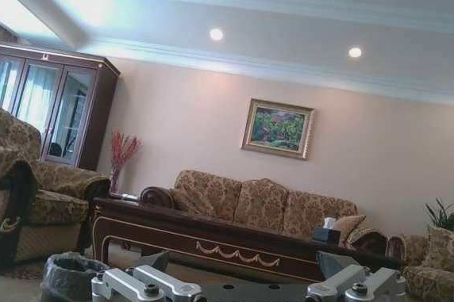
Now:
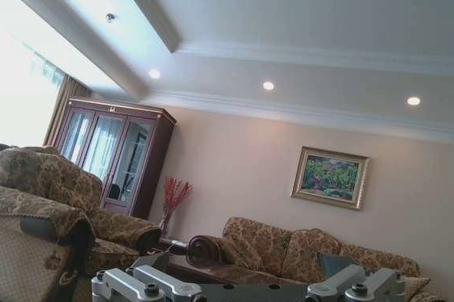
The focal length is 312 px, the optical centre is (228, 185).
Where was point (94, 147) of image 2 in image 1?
[27, 100]
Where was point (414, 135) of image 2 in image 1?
[355, 87]
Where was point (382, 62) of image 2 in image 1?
[327, 9]
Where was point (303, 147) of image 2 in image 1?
[252, 100]
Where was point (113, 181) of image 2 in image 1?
[53, 138]
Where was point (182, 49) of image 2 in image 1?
out of view
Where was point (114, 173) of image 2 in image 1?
[54, 128]
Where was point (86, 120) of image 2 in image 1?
[15, 70]
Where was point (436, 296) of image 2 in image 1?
[370, 229]
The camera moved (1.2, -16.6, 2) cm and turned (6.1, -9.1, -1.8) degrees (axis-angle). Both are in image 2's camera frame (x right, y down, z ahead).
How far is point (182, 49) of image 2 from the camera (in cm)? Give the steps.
In image 1: out of view, so can't triangulate
Depth by eye ≈ 331.9 cm
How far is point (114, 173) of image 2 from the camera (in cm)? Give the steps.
In image 1: (54, 128)
Lens distortion: small
Corrected for the turn = (54, 128) rotated by (-6.1, 9.1, 1.8) degrees = (117, 160)
Disparity in y = 160 - 173 = -13 px
Pixels from centre = 160 - 185 = -25 px
Depth = (focal length · move down - pixels from centre · move ahead) / disparity = (312 · (-16.6) - (-25) · 2) / (-13) = (-5179.2 - (-50)) / (-13) = -5129.2 / (-13) = 394.6 cm
